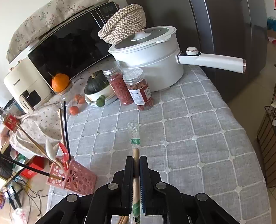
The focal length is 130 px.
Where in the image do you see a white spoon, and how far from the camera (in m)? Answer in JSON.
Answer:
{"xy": [51, 150], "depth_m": 0.236}

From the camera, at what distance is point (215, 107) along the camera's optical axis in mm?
313

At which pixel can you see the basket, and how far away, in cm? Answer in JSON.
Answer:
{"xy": [78, 179], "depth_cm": 24.4}

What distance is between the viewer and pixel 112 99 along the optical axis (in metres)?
0.477

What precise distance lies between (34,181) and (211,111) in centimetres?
132.4

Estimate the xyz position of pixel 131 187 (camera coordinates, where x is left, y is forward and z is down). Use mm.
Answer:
(5, 82, 52)

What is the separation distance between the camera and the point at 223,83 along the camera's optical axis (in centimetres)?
52.1

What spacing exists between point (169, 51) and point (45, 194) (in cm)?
112.9

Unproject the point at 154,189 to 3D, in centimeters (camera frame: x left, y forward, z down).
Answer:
(-1.1, 7.4, 4.9)

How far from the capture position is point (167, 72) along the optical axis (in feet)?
1.270

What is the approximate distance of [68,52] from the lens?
48.7cm

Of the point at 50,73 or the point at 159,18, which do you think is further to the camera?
the point at 159,18

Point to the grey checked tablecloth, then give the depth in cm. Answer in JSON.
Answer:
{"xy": [190, 138], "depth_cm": 28.8}

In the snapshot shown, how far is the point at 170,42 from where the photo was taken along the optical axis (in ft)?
1.102

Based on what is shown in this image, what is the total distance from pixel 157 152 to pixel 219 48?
1.464 ft

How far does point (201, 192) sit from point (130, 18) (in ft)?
1.511

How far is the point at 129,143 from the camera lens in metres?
0.341

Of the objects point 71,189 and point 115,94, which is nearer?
point 71,189

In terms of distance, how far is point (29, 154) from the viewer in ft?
1.999

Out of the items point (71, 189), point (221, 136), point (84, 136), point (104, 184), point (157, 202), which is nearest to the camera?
point (157, 202)
